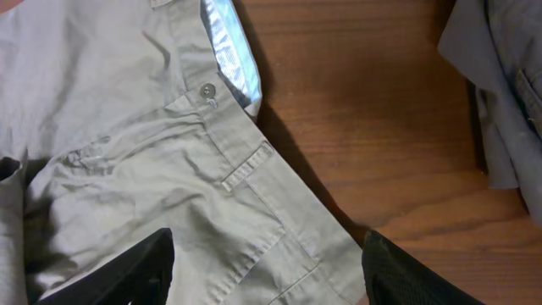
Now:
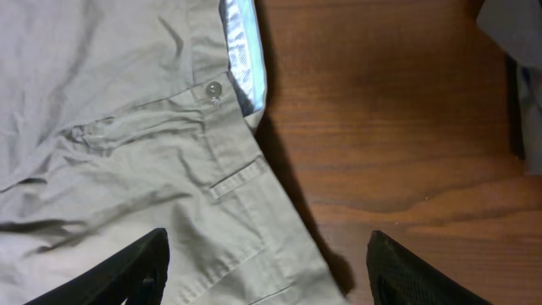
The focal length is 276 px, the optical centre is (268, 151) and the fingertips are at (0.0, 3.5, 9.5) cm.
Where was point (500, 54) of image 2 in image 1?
[461, 76]
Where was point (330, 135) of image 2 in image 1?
[311, 154]
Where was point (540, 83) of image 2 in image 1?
[495, 104]
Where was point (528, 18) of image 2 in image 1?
[479, 47]
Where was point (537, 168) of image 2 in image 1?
[499, 183]
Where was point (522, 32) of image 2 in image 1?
[476, 59]
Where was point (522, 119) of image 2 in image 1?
[483, 137]
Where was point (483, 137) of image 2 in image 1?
[452, 154]
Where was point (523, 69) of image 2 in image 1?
[481, 90]
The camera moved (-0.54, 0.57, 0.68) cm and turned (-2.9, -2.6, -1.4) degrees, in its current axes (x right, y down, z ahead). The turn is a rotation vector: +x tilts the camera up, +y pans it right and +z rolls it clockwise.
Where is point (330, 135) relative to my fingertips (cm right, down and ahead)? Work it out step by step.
Same point in image 1: (311, 154)
Lens distortion: small
Without the rotation = (311, 154) rotated by (2.9, 2.6, 1.4) degrees = (324, 141)
Parallax in x = 324 − 330 = -6 px, too small to triangulate
Depth by eye ≈ 23.6 cm
Right of the camera = (x − centre x) × depth ÷ focal length = (330 − 268) × 23.6 ÷ 276 = 5.3 cm
Down from the camera = (y − centre y) × depth ÷ focal length = (135 − 151) × 23.6 ÷ 276 = -1.4 cm
From the fingertips = (right, down, depth) − fingertips = (5.3, -1.4, 23.6) − (0.0, 3.5, 9.5) = (5.3, -4.9, 14.1) cm
Would the fingertips close on that exact spot? no
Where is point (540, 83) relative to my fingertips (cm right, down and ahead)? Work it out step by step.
Same point in image 1: (495, 104)
Lens distortion: small
Without the rotation = (495, 104) rotated by (2.9, 2.6, 1.4) degrees = (521, 93)
Parallax in x = 521 − 540 = -19 px
Pixels from centre = 521 − 268 = 253 px
Depth = (focal length × move right − pixels from centre × move ahead) ÷ parallax = (276 × (-0.54) − 253 × 0.68) ÷ (-19) = (-149.04 − 172.04) ÷ (-19) = -321.08 ÷ (-19) = 16.9 cm
Right of the camera ≈ 16.9 cm
Down from the camera ≈ -4.2 cm
From the fingertips = (right, down, depth) − fingertips = (16.9, -4.2, 16.9) − (0.0, 3.5, 9.5) = (16.9, -7.7, 7.4) cm
Would the fingertips close on that exact spot? no
